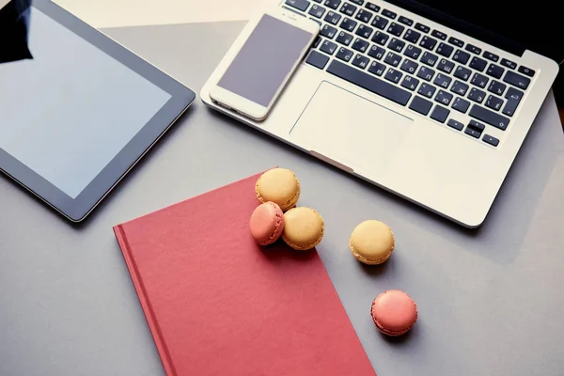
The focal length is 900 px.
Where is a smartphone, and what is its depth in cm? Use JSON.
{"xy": [264, 62], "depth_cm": 97.1}
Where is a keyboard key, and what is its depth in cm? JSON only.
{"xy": [369, 82], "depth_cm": 96.8}
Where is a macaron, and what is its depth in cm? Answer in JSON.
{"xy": [394, 312], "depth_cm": 86.9}
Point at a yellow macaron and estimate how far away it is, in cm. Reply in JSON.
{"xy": [372, 242], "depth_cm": 89.5}
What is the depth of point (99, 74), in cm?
98.1
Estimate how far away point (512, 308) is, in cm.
89.9
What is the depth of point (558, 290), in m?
0.904
